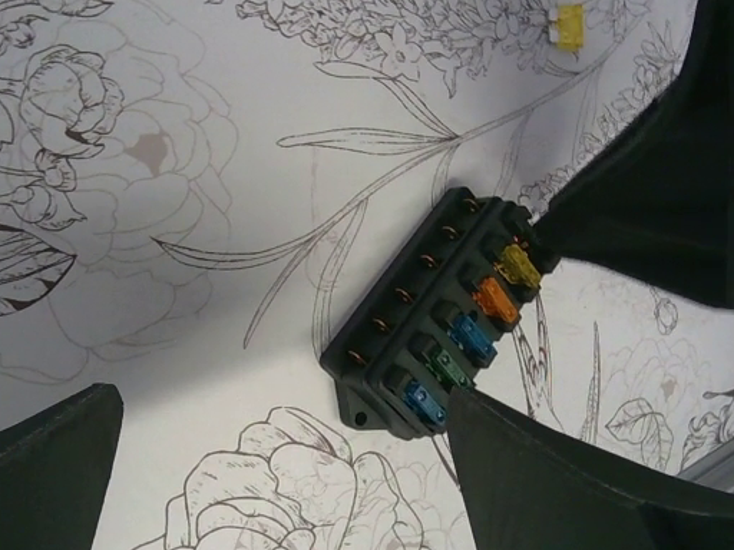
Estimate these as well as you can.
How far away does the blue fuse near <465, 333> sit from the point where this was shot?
Looks like 19.6 cm.

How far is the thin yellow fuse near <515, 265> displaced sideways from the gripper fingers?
About 9.0 cm right, I think.

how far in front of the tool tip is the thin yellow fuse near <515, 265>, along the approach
About 6.9 cm.

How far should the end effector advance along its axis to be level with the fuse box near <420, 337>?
4.0 cm in the pointing direction.

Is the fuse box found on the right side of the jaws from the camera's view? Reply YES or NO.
YES

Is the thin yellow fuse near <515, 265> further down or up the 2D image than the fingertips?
The thin yellow fuse near <515, 265> is further up in the 2D image.

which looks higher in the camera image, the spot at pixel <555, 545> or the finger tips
The finger tips are higher in the camera image.

